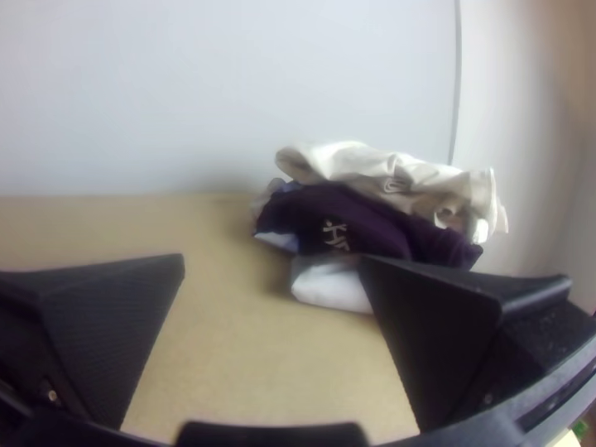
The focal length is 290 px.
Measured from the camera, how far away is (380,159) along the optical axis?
0.286m

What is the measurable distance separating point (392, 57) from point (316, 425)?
2.368 ft

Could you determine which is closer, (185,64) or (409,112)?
(185,64)

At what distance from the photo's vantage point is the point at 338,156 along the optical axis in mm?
329

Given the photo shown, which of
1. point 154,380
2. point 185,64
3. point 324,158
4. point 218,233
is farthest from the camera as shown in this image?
point 185,64

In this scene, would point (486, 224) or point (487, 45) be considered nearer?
point (486, 224)

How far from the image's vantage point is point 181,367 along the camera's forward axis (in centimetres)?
20.5

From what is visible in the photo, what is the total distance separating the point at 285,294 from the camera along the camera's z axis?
0.306 metres

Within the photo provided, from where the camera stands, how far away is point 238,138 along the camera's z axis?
2.052ft

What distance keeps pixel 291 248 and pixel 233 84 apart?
42.8 centimetres

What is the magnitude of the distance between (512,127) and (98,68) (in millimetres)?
1239

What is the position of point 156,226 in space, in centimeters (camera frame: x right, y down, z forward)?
(-22.7, 0.9, 41.9)

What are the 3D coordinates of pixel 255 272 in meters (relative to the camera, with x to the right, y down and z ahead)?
(-0.050, 0.060, 0.337)

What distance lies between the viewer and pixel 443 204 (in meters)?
0.250

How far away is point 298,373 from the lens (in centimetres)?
21.4

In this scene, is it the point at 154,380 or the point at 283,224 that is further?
the point at 283,224

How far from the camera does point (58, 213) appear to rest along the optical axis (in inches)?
16.62

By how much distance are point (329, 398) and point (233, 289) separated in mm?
163

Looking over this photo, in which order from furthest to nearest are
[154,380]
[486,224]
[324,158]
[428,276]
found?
[324,158] → [486,224] → [154,380] → [428,276]

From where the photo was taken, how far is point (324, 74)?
586 millimetres

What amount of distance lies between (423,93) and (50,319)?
2.600ft

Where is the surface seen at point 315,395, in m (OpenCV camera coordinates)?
(0.017, 0.137, 0.196)

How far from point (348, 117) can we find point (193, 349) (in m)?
0.595
